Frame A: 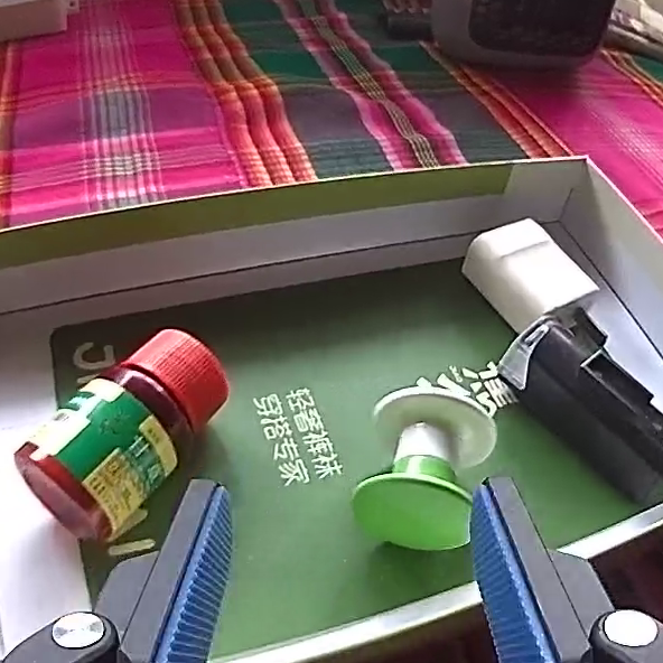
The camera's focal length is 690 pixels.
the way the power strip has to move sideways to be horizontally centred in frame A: right.
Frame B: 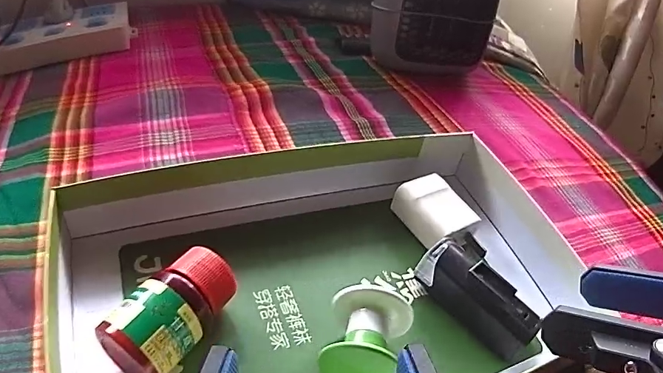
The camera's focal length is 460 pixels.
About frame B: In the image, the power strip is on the left.
